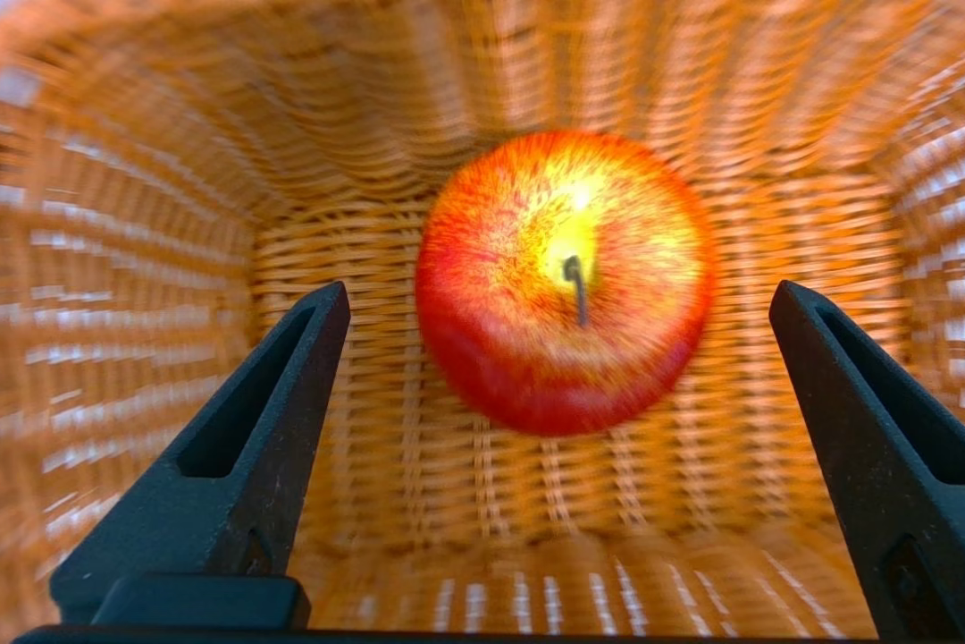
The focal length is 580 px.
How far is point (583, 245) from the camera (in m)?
0.132
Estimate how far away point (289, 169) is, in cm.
18.8
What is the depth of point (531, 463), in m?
0.196
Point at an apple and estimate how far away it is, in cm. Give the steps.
Pixel: (564, 266)
Edge pixels: (564, 131), (564, 435)
Size in pixels = 435 - 131 = 304 px
Real size: about 7.2 cm
Distance from the camera = focal length * real size / size in pixels = 580 * 7.2 / 304 = 13.7 cm
